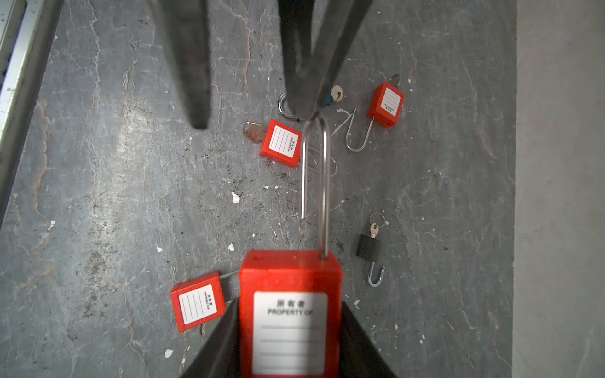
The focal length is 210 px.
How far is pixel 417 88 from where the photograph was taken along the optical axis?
0.345 metres

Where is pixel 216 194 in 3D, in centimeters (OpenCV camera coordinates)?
(-8.2, 0.6, 23.9)

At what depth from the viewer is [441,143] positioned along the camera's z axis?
13.90 inches

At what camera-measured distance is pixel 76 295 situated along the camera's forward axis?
19.6cm

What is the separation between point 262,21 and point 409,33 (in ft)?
0.816

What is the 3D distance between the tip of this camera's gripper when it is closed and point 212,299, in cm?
15.0

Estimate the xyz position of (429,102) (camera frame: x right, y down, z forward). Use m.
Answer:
(0.233, -0.135, 0.351)

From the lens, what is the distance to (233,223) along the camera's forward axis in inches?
9.55

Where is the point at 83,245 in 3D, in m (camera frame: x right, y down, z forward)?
(-0.193, 0.049, 0.200)

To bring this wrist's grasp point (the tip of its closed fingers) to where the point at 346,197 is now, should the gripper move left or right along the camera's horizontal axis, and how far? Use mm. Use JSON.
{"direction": "right", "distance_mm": 79}

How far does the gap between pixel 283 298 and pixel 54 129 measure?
0.867 ft

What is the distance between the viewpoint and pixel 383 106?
29.5cm

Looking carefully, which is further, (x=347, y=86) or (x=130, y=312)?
(x=347, y=86)

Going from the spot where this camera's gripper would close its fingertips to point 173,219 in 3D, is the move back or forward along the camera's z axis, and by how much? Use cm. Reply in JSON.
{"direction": "forward", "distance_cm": 13.0}

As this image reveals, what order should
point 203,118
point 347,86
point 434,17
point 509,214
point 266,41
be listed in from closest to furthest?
point 203,118 → point 266,41 → point 347,86 → point 434,17 → point 509,214

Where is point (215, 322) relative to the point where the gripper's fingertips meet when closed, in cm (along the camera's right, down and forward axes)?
(-7.8, 8.4, 13.5)

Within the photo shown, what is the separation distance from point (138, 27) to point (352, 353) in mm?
319

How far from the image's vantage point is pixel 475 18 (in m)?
0.403

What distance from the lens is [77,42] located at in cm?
20.9

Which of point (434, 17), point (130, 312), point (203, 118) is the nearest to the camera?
point (203, 118)

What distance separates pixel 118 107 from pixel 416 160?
0.393m

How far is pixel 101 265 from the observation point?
0.666 ft

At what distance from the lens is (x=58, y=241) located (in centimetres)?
19.4

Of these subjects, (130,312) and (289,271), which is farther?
(130,312)

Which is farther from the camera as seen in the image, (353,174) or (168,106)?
(353,174)

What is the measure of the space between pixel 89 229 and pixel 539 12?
0.809 metres

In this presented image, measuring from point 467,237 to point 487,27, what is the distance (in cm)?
38.4
